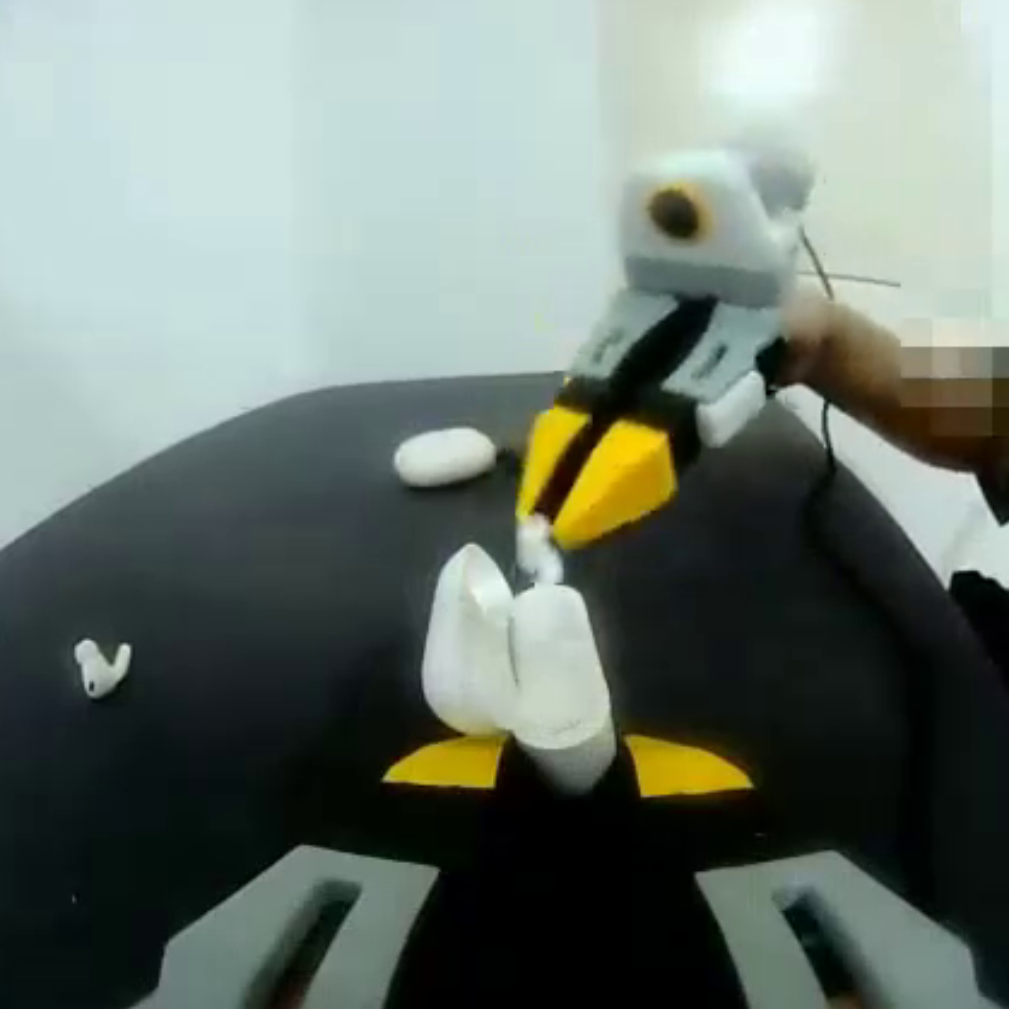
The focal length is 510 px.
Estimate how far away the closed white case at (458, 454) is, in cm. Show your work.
Actual span: about 6.6 cm
Endpoints: (392, 465), (497, 448)
Span in the image = sqrt((497 - 392)^2 + (465 - 448)^2) = 106 px
Distance = focal length * actual span / span in the image = 510 * 6.6 / 106 = 31.8 cm
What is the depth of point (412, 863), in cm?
6.3
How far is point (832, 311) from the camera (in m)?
0.236
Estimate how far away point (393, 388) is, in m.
0.644
